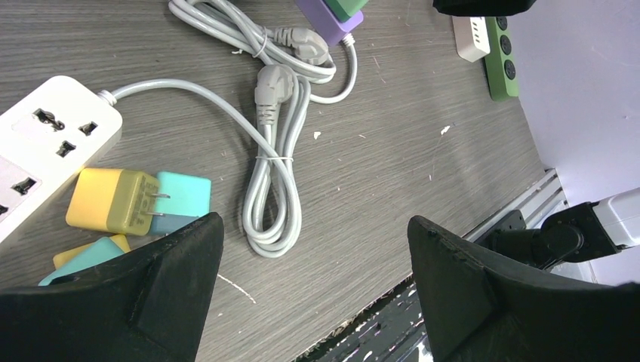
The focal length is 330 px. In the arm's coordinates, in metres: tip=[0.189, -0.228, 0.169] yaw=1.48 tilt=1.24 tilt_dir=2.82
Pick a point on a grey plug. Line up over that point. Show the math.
Grey plug: pixel (299, 38)
Going straight down, the gripper lands at: (214, 248)
Offset right in the image ≈ 0.046 m
Offset up in the image ≈ 0.195 m
Image right, in the arm's axes = (cos(yaw), sin(yaw)) = (cos(1.48), sin(1.48)) = (0.091, 0.996)
Image up, in the arm's axes = (-sin(yaw), cos(yaw)) = (-0.996, 0.091)
Move = offset right × image right + offset up × image up = 0.046 × (0.091, 0.996) + 0.195 × (-0.996, 0.091) = (-0.190, 0.064) m
Goal = tip + move = (0.189, -0.228) + (-0.190, 0.064) = (-0.001, -0.164) m
Distance to move = √((-0.190)² + 0.064²) = 0.200 m
Lined up before moving (within 0.02 m)? 0.200 ≥ 0.02, so no
